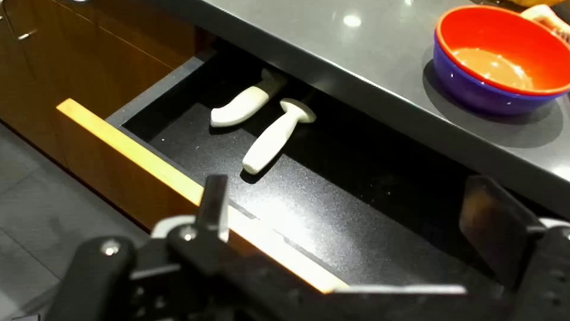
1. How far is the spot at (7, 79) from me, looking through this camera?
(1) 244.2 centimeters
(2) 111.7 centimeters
2
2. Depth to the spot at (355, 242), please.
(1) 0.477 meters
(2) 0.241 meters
1
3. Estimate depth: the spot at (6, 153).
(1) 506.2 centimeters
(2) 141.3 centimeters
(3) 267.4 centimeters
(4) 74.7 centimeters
2
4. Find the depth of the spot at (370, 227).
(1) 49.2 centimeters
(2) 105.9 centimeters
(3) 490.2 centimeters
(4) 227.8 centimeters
1
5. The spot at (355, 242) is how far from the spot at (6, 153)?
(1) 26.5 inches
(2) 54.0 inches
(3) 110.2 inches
2
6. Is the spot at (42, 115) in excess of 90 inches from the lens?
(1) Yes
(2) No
2
